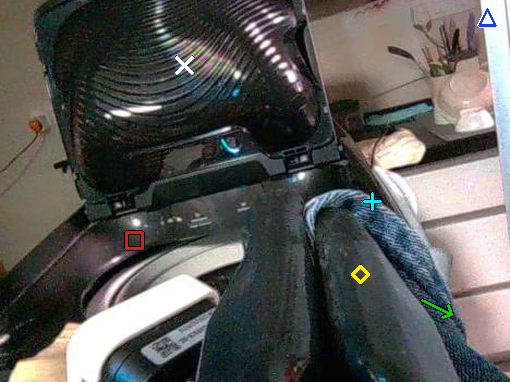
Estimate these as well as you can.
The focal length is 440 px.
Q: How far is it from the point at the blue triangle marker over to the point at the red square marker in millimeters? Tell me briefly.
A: Best guess: 667 mm.
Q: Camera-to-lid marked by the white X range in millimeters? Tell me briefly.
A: About 723 mm.
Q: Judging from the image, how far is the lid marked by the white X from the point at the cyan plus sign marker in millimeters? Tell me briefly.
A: Somewhere around 672 mm.
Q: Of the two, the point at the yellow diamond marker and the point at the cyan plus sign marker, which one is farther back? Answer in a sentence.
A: The point at the cyan plus sign marker is the farther one.
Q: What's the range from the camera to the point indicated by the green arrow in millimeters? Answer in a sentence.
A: I'd estimate 97 mm.
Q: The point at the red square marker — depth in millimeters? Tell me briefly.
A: Around 802 mm.
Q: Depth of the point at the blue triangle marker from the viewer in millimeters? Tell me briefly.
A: 289 mm from the camera.
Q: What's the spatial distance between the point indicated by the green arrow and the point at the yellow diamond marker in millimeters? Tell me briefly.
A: About 43 mm, straight-line.
